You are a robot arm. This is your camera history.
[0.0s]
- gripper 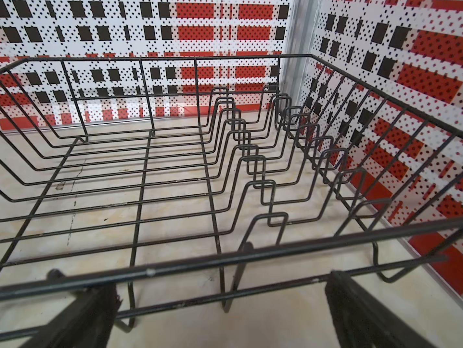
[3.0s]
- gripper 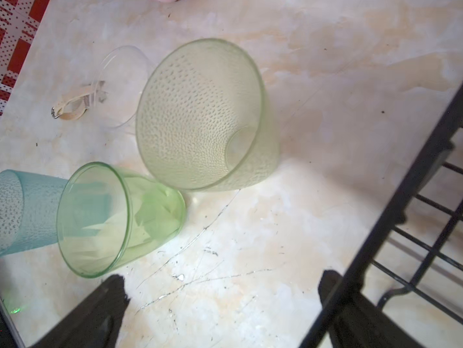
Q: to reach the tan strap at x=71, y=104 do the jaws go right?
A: Nope
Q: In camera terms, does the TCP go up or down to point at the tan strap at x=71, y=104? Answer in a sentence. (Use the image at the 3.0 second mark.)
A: For the jaws to point directly at the tan strap at x=71, y=104, the camera frame direction is up.
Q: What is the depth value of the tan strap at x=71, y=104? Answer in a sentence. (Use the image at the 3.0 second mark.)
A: The z-distance from the camera to the tan strap at x=71, y=104 is 0.322 m.
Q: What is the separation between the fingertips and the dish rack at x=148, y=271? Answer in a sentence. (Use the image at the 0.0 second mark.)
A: The straight-line distance between the gripper tips and the dish rack at x=148, y=271 is 0.032 m.
